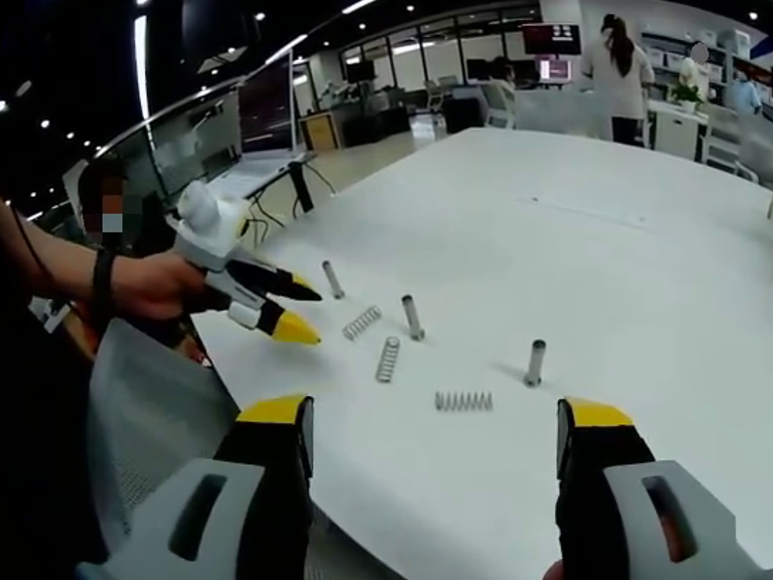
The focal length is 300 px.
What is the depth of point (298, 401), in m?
0.095
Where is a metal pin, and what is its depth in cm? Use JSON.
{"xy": [419, 332], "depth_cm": 32.9}
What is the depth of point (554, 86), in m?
2.722
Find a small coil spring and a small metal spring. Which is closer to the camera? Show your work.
Small coil spring: pixel (352, 329), depth ≈ 35.9 cm
Small metal spring: pixel (390, 351), depth ≈ 32.4 cm
Comparison: 32.4 < 35.9
Answer: small metal spring
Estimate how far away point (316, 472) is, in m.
0.217
